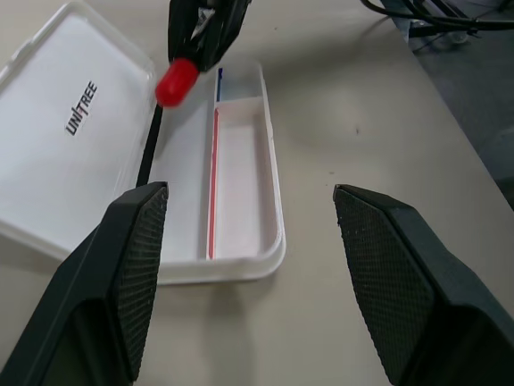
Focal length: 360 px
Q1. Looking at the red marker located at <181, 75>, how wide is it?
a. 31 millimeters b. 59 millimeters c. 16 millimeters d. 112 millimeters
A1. c

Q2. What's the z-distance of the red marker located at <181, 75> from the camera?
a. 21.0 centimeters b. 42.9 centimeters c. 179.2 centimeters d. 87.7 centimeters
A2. a

